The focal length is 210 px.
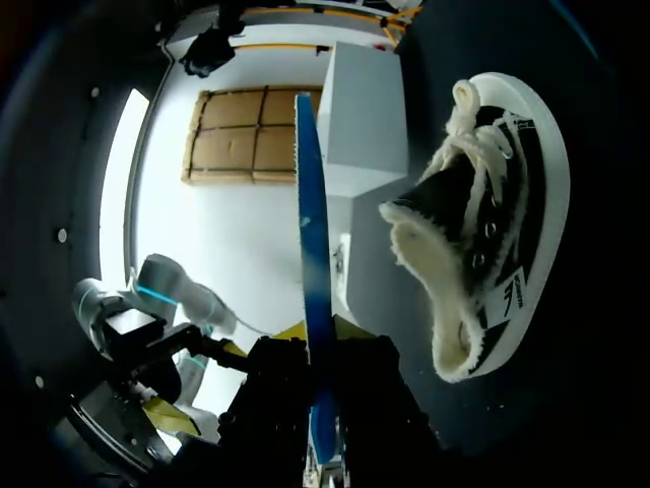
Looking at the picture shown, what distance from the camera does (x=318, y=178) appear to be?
0.265 ft

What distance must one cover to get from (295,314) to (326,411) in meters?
1.621

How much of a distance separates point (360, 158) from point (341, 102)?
10.7 centimetres

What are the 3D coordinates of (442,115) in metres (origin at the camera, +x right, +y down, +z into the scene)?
(0.159, -0.170, 0.224)

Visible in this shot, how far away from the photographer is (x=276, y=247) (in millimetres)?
1540

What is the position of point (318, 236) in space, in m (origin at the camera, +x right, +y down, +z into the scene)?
(-0.002, -0.002, 0.078)

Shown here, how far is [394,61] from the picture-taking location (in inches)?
12.35

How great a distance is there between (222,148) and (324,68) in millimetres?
1112

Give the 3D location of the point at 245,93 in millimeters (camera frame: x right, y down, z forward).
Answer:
(-635, -1176, 1336)

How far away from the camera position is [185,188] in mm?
1429

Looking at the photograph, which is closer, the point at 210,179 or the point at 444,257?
the point at 444,257

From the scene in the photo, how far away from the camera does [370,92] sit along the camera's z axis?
0.315m

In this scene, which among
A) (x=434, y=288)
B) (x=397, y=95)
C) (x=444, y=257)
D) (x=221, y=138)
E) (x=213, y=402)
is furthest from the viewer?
(x=213, y=402)

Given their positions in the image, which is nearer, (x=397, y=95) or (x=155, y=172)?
(x=397, y=95)

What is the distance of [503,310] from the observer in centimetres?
9.5

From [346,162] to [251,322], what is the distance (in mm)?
1584

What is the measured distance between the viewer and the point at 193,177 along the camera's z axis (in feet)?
4.396

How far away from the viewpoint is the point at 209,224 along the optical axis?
1471 mm

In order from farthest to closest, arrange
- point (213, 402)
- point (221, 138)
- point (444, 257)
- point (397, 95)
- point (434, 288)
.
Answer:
point (213, 402) > point (221, 138) > point (397, 95) > point (434, 288) > point (444, 257)

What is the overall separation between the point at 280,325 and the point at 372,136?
1.581 meters

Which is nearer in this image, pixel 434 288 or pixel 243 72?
pixel 434 288

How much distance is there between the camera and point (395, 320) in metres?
0.352

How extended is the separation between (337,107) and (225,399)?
2.355m
